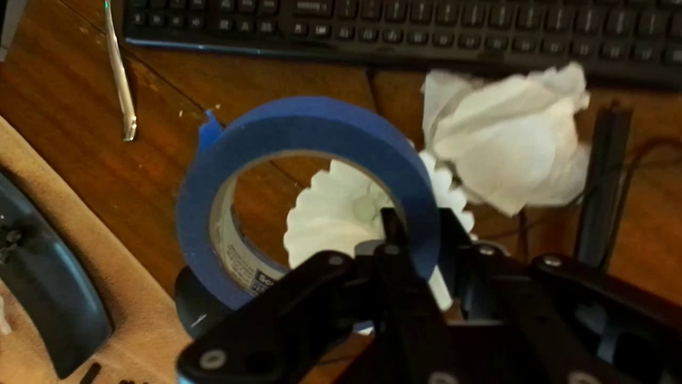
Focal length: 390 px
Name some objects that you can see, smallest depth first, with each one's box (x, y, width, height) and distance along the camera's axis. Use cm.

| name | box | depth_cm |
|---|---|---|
| black plastic bar | [574, 105, 58, 162] | 25.7 |
| black keyboard | [124, 0, 558, 90] | 26.4 |
| crumpled white tissue | [423, 63, 166, 153] | 28.0 |
| metal tweezers | [104, 1, 33, 140] | 38.6 |
| brown leather mat | [0, 117, 190, 267] | 42.5 |

